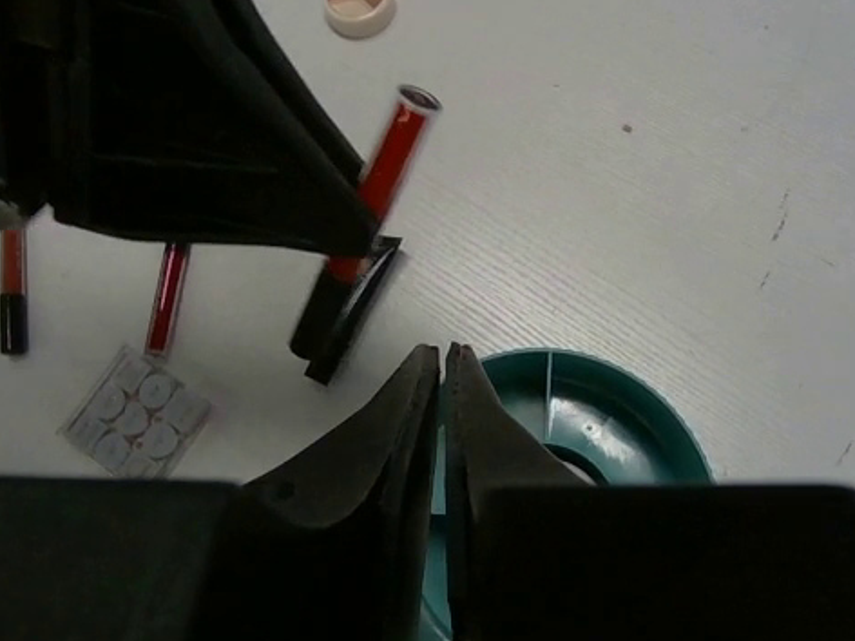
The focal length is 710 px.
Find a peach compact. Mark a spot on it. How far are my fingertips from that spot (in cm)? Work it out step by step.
Where the fingertips would meet: pixel (443, 363), depth ≈ 14.9 cm
Peach compact: pixel (359, 0), depth ≈ 48.8 cm
Forward = object depth - fingertip depth = 48.8 - 14.9 = 33.9 cm
Right of the fingertips ≈ -7.2 cm
Down from the fingertips ≈ -21.2 cm
Straight-line distance = √(forward² + right² + down²) = √(33.9² + (-7.2)² + (-21.2)²) = 40.6 cm
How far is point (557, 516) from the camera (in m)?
0.033
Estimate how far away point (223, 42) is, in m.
0.176
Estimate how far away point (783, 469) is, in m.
0.383
